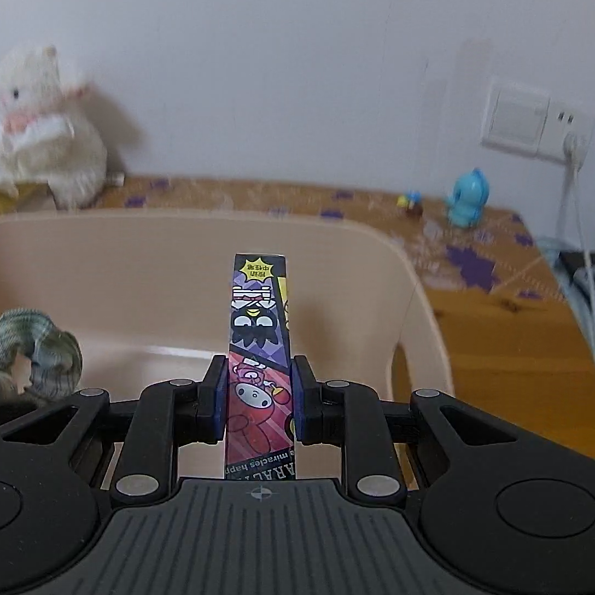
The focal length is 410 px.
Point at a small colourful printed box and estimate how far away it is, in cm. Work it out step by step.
Pixel: (258, 400)
Edges: (228, 367), (289, 367)
Apparent size = 289 - 228 = 61 px
True size ≈ 1.9 cm
Distance from the camera = focal length * true size / apparent size = 410 * 1.9 / 61 = 12.8 cm
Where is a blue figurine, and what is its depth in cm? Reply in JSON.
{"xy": [468, 200], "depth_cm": 44.0}
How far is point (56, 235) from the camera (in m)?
0.260
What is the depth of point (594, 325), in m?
0.357
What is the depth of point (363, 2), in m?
0.389
